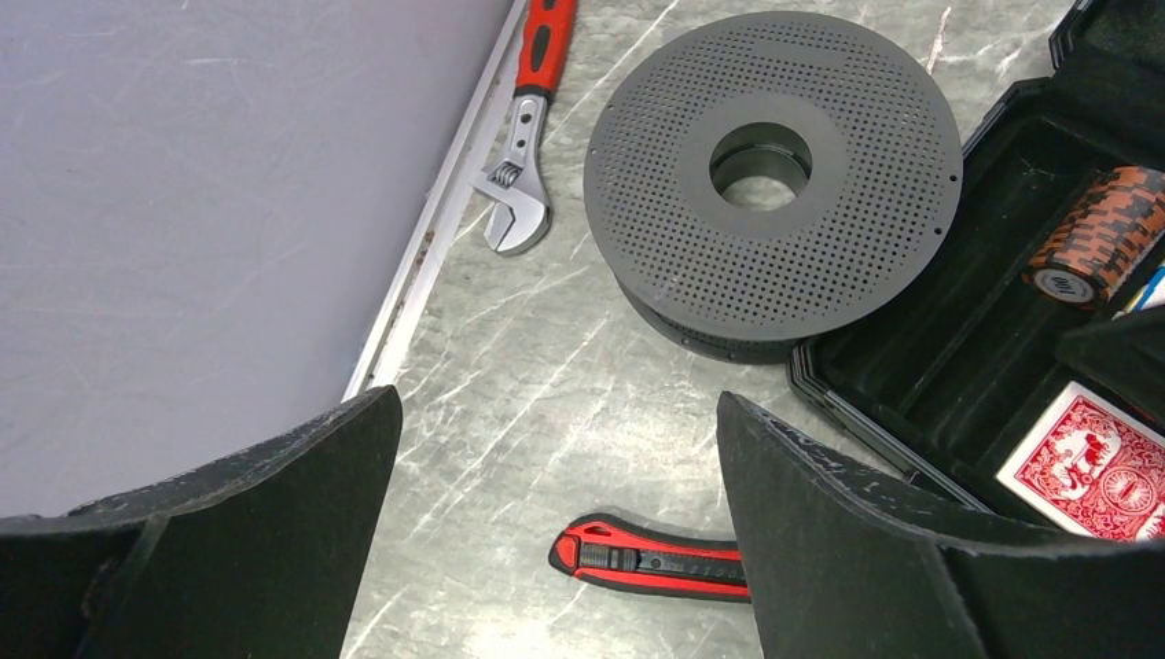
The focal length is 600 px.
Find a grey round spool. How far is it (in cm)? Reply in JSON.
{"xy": [786, 96], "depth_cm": 33.1}
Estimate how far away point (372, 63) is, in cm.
39.9
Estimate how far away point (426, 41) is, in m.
0.440
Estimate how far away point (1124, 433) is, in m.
0.286
